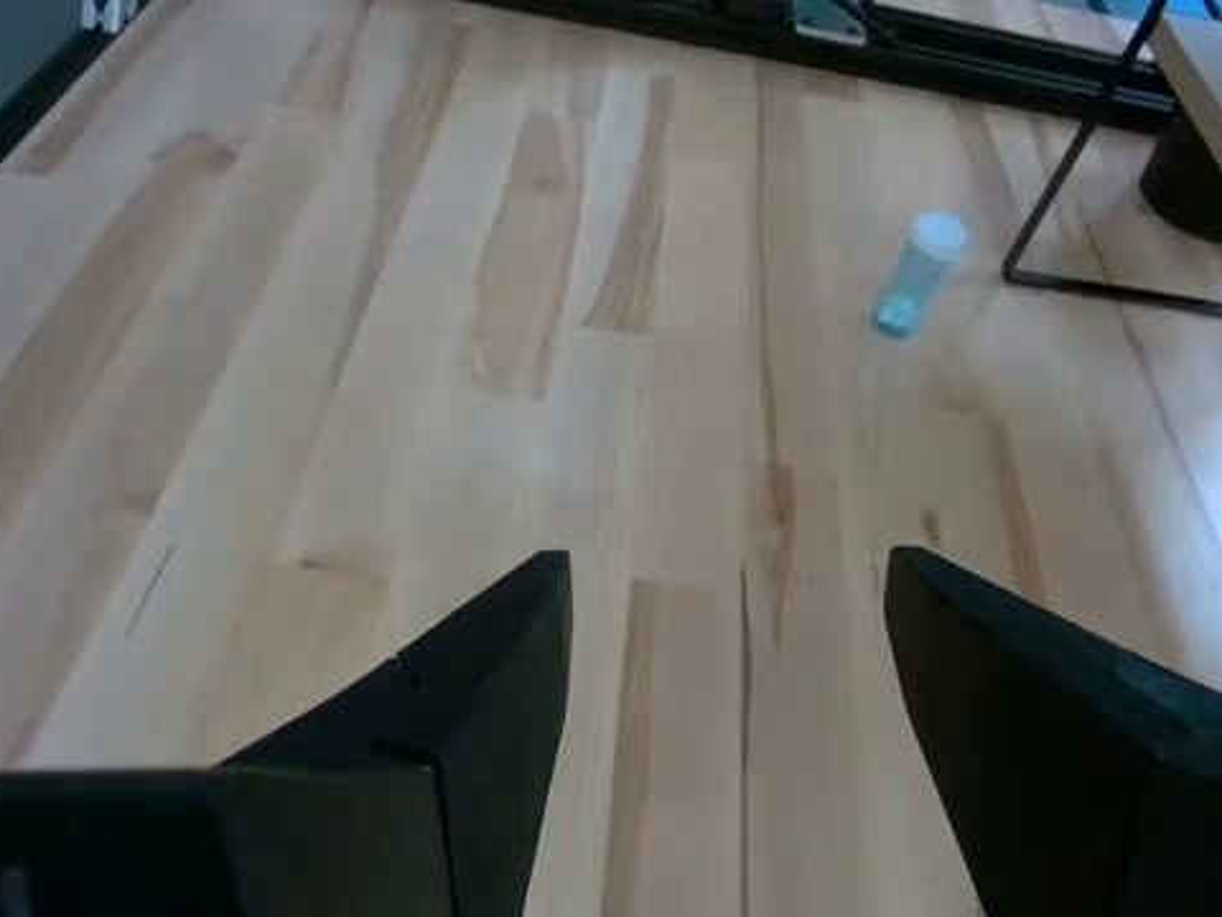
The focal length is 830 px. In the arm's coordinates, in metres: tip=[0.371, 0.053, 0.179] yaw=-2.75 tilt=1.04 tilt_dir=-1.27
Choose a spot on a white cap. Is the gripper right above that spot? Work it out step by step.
White cap: pixel (938, 227)
Spot straight below the gripper: (618, 895)
Gap right in the image ≈ 0.133 m
Gap up in the image ≈ 0.269 m
Image right, in the arm's axes = (cos(yaw), sin(yaw)) = (cos(-2.75), sin(-2.75)) = (-0.924, -0.382)
Image up, in the arm's axes = (-sin(yaw), cos(yaw)) = (0.382, -0.924)
Move = gap right × image right + gap up × image up = 0.133 × (-0.924, -0.382) + 0.269 × (0.382, -0.924) = (-0.020, -0.299) m
Goal = tip + move = (0.371, 0.053) + (-0.020, -0.299) = (0.351, -0.246) m
Length of the move = √((-0.020)² + (-0.299)²) = 0.300 m
Lined up (within 0.02 m)? 0.300 ≥ 0.02, so no
